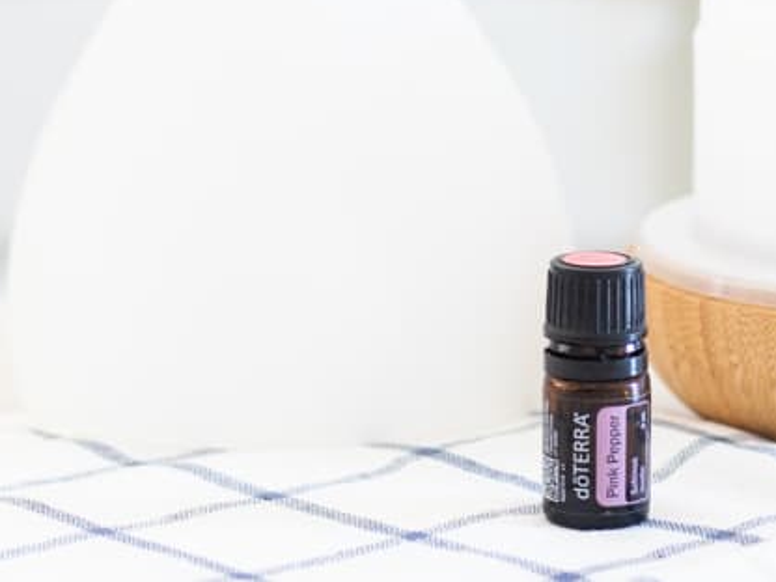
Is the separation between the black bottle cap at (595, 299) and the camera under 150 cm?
Yes
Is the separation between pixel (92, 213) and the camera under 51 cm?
No
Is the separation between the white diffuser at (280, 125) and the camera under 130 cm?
Yes
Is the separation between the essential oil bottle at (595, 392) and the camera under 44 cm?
No
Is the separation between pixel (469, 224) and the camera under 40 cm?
No
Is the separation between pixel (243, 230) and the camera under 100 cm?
Yes
